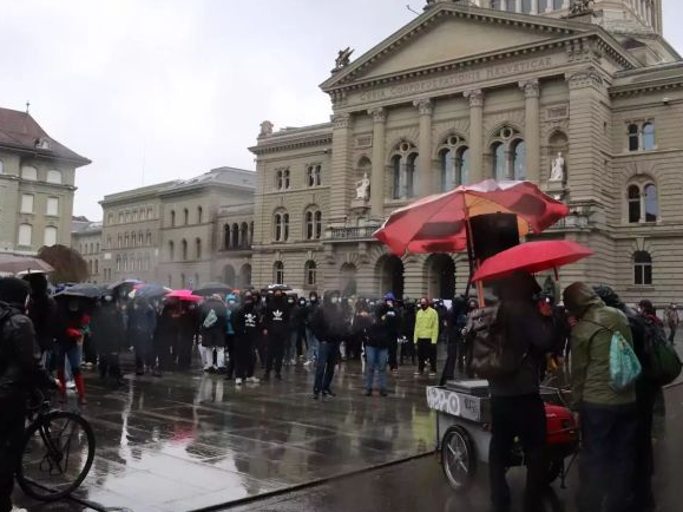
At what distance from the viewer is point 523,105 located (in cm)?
4285

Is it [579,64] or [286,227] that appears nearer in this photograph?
[579,64]

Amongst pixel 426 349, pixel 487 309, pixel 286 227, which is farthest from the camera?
pixel 286 227

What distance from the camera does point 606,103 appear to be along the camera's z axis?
42.9 metres

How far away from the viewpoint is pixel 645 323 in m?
6.89

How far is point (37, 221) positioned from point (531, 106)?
1603 inches

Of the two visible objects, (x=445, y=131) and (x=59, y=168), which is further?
(x=59, y=168)

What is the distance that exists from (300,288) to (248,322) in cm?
3983

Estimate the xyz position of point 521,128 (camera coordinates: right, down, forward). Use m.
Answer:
(11.08, -7.86, 42.98)

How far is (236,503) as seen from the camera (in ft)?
22.4

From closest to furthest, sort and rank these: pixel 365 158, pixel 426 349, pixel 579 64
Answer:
pixel 426 349, pixel 579 64, pixel 365 158

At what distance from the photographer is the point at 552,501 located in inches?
276

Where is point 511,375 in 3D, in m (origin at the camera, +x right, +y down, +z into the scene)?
(1.42, 1.00, 5.92)

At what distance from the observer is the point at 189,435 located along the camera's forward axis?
9.95 m

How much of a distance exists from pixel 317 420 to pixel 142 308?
7.42 m

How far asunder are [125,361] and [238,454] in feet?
41.6

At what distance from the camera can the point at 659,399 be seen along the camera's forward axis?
1148 cm

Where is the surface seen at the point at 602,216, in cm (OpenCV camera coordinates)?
(1523, -232, 4102)

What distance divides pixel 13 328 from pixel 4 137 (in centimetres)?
5725

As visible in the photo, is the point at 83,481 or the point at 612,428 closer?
the point at 612,428

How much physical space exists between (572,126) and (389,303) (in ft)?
88.3

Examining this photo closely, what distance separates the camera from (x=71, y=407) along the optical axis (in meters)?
12.0

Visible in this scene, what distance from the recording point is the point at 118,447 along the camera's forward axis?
9104 millimetres
